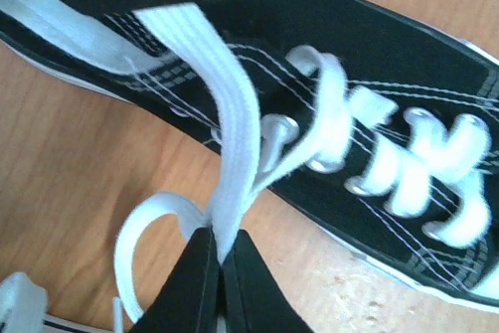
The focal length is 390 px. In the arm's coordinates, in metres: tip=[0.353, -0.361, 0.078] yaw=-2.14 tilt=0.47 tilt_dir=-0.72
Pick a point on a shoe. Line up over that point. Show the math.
Shoe: at (409, 155)
Where the gripper would land: (221, 252)
Error right in the picture ~ 0.054 m
Error up in the picture ~ 0.023 m
Picture right, in the arm's axes = (cos(yaw), sin(yaw)) = (cos(-2.14), sin(-2.14)) = (-0.539, -0.842)
Picture up, in the arm's axes = (-sin(yaw), cos(yaw)) = (0.842, -0.539)
Move = error right * picture right + error up * picture up = 0.054 * (-0.539, -0.842) + 0.023 * (0.842, -0.539) = (-0.010, -0.058) m
Goal = tip + move = (0.353, -0.361) + (-0.010, -0.058) = (0.343, -0.419) m
Distance to move = sqrt((-0.010)**2 + (-0.058)**2) = 0.059 m
Already lined up (within 0.02 m)? 0.059 >= 0.02, so no
